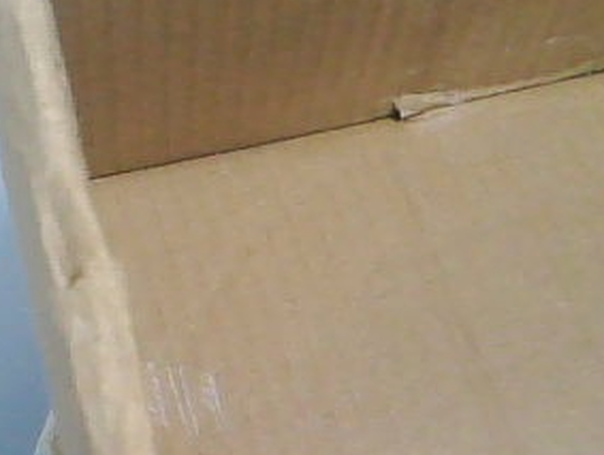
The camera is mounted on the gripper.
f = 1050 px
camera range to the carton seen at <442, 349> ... 33 centimetres
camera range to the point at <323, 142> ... 36 centimetres
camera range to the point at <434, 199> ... 36 centimetres
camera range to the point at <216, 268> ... 33 centimetres
